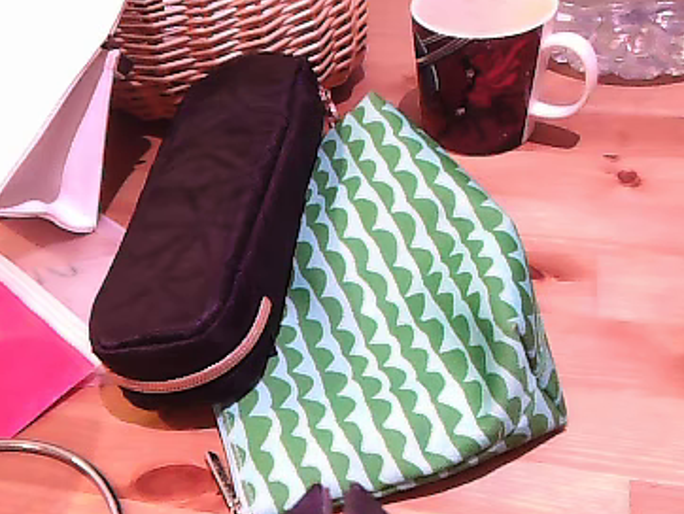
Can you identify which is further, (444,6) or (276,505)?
(444,6)

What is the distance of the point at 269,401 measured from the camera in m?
0.365

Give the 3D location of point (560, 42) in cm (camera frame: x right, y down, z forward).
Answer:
(11.9, -11.7, 48.5)

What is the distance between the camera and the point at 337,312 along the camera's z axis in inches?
15.84

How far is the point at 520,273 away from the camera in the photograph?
36.0 centimetres

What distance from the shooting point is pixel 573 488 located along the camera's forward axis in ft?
1.116

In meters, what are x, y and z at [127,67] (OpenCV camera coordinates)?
(-0.129, -0.114, 0.526)

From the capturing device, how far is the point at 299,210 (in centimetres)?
42.5

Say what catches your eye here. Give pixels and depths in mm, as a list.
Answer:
- mug (480, 53): 476 mm

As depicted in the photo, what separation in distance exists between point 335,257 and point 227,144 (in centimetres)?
8.4

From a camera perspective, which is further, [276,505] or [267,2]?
[267,2]

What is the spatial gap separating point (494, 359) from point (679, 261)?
0.155 meters

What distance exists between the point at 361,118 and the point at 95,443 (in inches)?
8.54

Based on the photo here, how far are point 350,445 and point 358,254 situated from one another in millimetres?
108

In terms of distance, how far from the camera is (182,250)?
384 millimetres

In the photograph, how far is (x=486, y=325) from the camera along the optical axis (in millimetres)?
343

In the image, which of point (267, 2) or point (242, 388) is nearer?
point (242, 388)

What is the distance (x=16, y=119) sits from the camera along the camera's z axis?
45.5 cm
